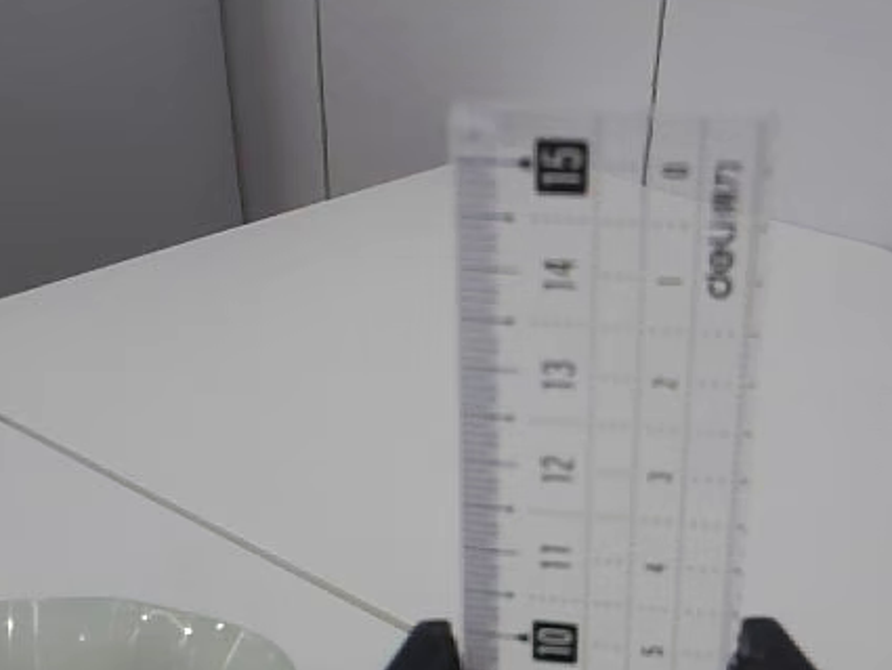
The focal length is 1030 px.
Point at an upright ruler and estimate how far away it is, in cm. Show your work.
Pixel: (605, 494)
Endpoints: (460, 540), (739, 540)
Apparent size = 739 - 460 = 279 px
True size: about 2.9 cm
Depth = focal length * true size / apparent size = 1030 * 2.9 / 279 = 10.7 cm
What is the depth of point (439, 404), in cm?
57.4
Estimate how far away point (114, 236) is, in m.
1.128
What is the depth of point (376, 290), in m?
0.708
